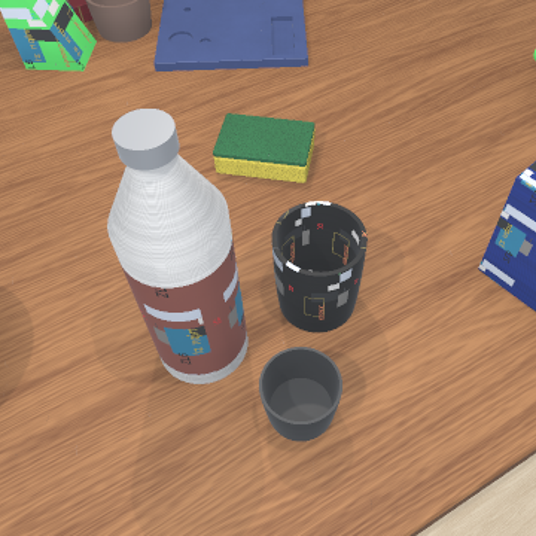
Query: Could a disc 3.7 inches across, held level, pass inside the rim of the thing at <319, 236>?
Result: no
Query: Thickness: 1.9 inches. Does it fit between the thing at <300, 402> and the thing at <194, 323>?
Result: no
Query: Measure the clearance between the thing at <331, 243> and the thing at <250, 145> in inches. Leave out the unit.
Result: 3.8
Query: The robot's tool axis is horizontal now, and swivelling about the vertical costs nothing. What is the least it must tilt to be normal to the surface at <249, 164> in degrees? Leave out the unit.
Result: 2
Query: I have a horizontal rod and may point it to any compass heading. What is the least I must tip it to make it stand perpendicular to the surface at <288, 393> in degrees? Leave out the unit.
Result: 90
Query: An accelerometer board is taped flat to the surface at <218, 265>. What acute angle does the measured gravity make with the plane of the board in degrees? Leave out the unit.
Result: 0
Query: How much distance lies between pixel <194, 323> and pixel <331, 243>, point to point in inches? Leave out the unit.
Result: 5.7
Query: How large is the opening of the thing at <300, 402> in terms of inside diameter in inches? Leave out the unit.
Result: 2.0
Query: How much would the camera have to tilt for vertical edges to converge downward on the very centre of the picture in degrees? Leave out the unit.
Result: 36
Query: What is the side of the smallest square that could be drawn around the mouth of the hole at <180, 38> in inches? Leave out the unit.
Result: 1.1
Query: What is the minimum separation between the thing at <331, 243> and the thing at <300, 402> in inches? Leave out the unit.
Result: 1.3
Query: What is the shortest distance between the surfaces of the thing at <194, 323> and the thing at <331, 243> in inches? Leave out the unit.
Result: 1.1
